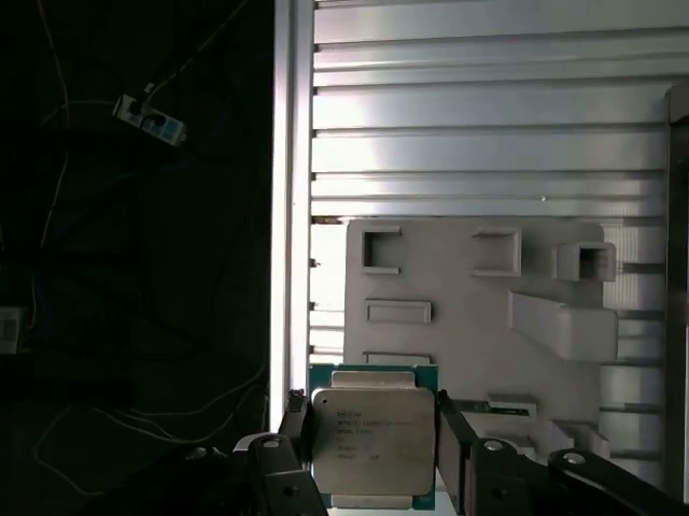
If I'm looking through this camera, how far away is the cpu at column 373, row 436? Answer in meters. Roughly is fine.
0.15 m
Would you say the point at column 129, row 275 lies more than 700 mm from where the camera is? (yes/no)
Yes
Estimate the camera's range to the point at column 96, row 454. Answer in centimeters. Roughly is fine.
133 cm
